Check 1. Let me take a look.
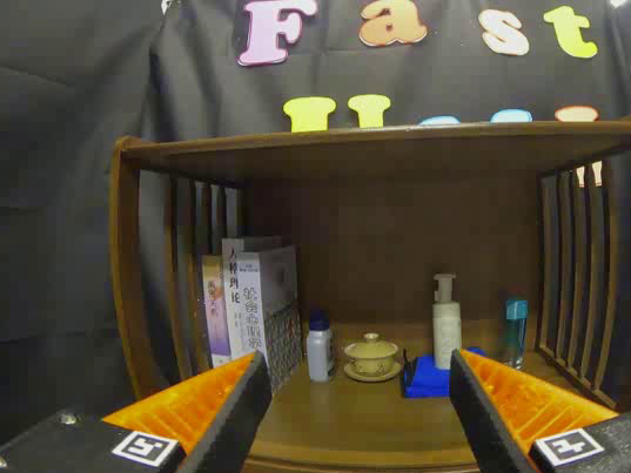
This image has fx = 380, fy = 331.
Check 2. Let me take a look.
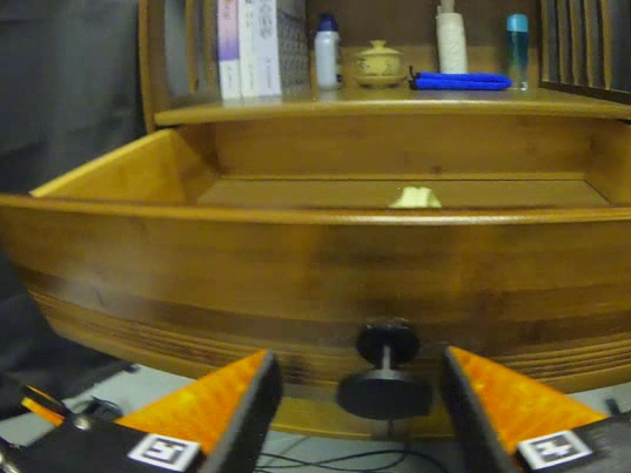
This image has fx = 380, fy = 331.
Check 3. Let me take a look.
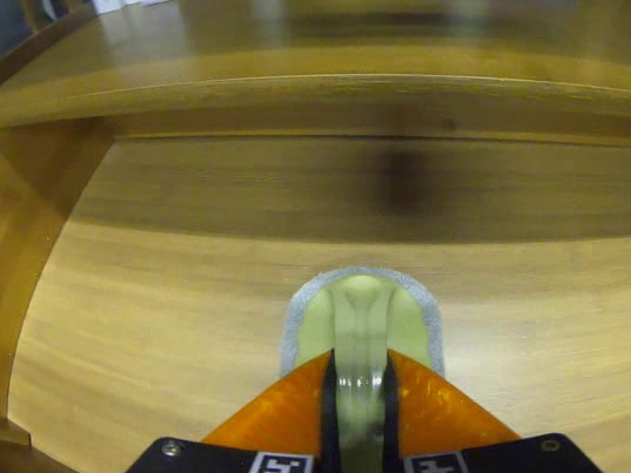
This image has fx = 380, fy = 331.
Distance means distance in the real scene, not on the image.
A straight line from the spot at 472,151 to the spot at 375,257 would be 10.9 centimeters long.
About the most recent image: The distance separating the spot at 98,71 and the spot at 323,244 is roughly 16.9 centimeters.
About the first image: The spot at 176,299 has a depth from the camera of 48.0 centimeters.
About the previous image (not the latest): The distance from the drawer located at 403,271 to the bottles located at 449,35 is 54.8 centimeters.
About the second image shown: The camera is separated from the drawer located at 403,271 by 13.3 centimeters.
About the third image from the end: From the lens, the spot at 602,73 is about 99.8 centimeters away.
